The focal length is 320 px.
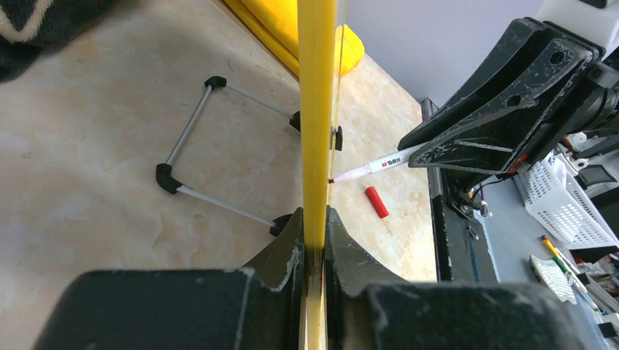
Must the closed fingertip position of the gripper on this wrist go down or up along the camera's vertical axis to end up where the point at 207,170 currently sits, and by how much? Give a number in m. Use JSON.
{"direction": "up", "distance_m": 0.023}

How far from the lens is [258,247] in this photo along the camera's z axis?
0.261 metres

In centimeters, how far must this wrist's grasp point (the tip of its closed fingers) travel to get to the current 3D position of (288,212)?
15.7

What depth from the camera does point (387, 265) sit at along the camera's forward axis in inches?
14.02

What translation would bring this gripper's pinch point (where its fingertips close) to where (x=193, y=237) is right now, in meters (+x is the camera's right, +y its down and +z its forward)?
(-0.089, 0.027, 0.082)

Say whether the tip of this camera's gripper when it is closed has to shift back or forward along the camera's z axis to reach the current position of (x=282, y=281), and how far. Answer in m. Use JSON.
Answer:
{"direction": "back", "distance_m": 0.076}

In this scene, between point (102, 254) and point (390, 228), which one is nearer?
point (102, 254)

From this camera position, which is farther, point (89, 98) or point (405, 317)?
point (89, 98)

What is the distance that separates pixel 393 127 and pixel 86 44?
481mm

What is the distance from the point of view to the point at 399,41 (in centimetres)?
77.9

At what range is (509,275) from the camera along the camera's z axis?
1.794 feet

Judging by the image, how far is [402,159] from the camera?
9.47 inches

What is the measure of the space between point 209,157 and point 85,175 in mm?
95

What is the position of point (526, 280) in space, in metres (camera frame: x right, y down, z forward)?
(0.397, 0.198, 0.584)

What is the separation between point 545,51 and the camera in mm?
200

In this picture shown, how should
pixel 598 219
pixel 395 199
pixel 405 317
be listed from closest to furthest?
1. pixel 405 317
2. pixel 395 199
3. pixel 598 219

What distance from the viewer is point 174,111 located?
0.284m

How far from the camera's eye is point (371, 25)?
2.522ft

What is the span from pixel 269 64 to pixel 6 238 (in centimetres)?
34.3

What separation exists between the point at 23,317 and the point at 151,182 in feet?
0.345

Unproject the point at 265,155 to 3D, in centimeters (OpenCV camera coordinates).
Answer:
(-5.1, -2.0, 32.8)

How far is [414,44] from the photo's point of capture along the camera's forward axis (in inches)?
30.52

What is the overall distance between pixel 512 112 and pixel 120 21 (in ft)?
1.164

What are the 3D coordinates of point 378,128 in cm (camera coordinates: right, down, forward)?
(11.1, -8.0, 55.0)

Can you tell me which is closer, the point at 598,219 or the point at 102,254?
the point at 102,254

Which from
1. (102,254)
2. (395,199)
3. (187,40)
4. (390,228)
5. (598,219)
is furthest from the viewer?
(598,219)

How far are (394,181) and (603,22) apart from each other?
1.011 ft
